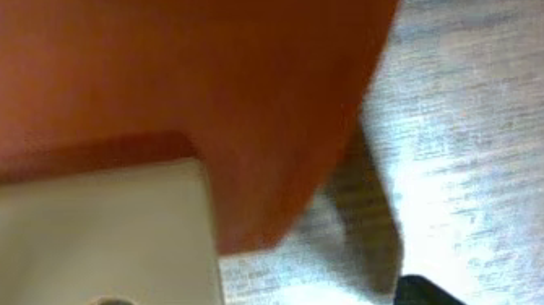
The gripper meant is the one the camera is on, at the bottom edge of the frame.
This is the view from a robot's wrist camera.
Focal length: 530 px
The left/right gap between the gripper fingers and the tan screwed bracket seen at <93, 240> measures 1.5 cm to the left.
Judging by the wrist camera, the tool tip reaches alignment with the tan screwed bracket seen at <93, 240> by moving up.
